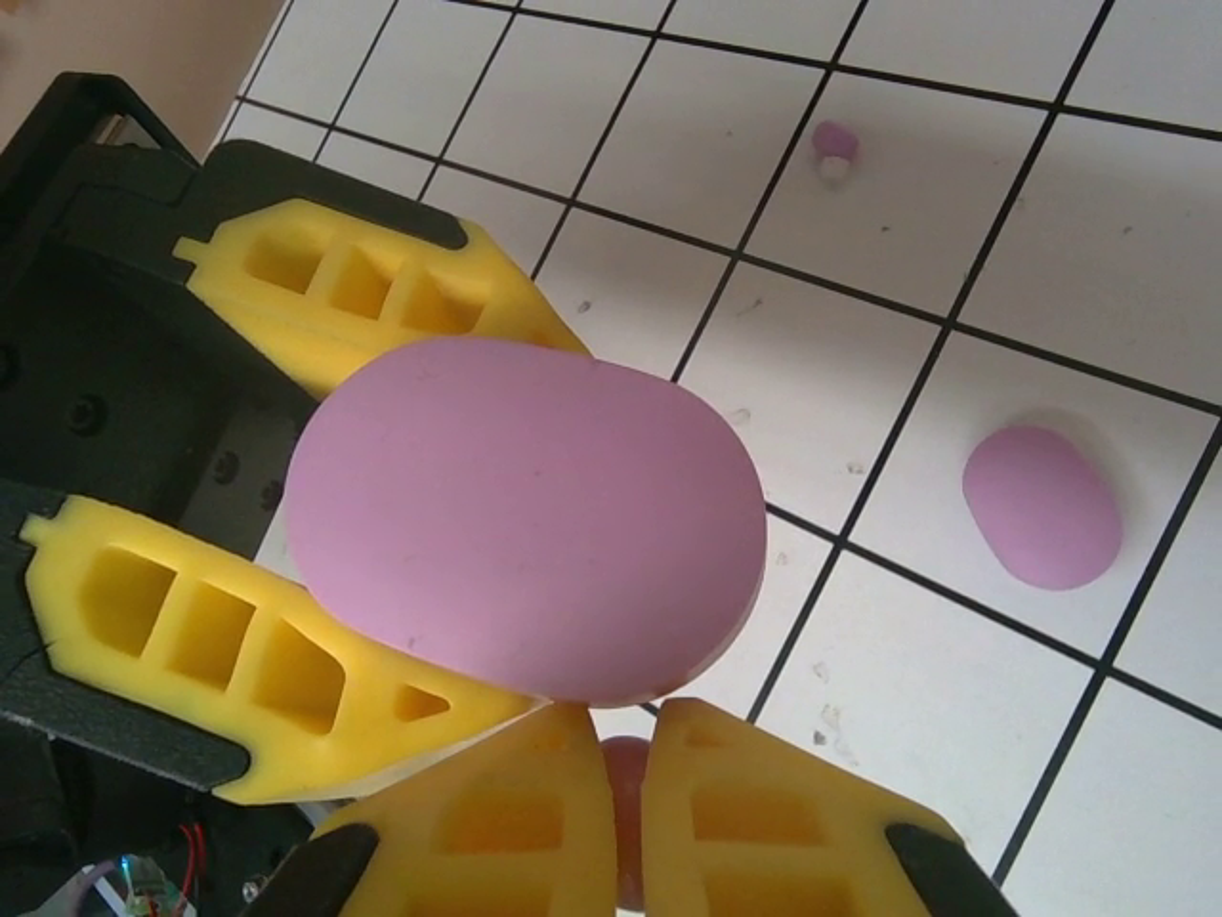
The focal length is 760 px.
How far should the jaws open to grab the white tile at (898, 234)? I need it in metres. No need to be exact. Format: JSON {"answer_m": 0.09}
